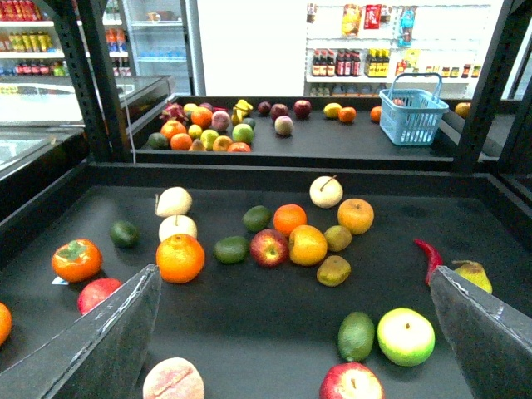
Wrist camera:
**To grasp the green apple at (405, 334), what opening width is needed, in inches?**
3 inches wide.

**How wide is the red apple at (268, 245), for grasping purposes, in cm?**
8 centimeters wide.

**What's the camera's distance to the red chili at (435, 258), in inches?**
About 28 inches from the camera.

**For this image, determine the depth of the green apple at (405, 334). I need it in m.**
The camera is 0.50 meters from the green apple at (405, 334).

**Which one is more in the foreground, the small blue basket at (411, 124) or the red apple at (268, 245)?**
It's the red apple.

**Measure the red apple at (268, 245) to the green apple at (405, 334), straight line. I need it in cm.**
Straight line: 30 centimeters.

